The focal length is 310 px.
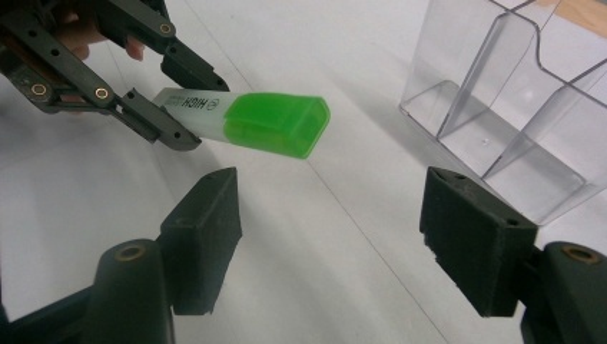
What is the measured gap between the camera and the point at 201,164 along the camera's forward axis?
0.741 ft

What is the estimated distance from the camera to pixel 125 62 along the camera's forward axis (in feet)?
0.944

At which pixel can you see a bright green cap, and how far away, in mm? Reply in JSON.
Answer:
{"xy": [278, 125], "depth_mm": 118}

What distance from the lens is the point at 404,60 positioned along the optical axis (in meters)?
0.278

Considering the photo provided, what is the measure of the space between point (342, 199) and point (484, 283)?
0.435 feet

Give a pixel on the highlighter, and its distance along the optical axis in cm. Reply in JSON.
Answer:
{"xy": [246, 118], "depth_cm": 12.6}

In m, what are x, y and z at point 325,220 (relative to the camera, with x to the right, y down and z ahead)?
(0.014, 0.031, 0.198)

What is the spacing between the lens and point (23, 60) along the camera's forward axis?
129 mm

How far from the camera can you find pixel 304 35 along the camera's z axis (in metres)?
0.305

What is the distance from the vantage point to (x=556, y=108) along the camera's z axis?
0.469 feet

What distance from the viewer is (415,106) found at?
0.764ft

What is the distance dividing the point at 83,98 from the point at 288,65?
0.178 meters

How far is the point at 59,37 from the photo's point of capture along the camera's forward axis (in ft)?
0.563

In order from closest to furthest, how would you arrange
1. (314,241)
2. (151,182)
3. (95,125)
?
(314,241), (151,182), (95,125)

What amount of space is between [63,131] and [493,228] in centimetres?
29.5

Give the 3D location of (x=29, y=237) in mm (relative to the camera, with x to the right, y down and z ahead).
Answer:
(-176, 42, 199)

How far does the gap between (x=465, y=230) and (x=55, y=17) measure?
0.716ft

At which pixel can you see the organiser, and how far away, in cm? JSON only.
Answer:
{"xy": [517, 101], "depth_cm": 15.8}

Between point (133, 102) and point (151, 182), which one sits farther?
point (151, 182)

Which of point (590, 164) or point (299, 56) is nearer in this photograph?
point (590, 164)
